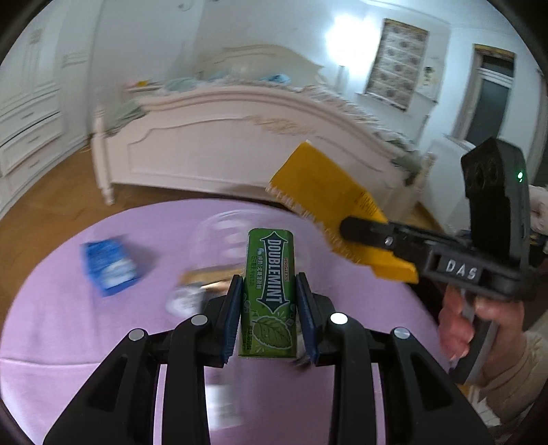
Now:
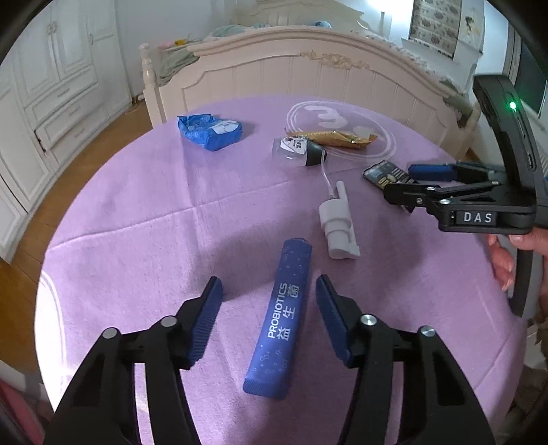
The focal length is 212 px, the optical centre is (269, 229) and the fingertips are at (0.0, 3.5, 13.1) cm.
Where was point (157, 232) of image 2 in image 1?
[75, 379]
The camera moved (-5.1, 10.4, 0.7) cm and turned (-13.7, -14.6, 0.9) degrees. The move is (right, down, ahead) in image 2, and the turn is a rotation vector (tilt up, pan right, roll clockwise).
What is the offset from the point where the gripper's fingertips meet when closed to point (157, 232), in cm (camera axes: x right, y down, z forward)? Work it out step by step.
In image 1: (75, 379)
Lens distortion: too large to triangulate
Depth ≈ 14.7 cm
Right of the camera ≈ -8.6 cm
Down from the camera ≈ 0.2 cm
From the fingertips = (right, down, depth) − fingertips = (-8.6, 0.2, 14.7) − (0.0, 3.5, 13.1) = (-8.6, -3.3, 1.6) cm
Between the fingers? no
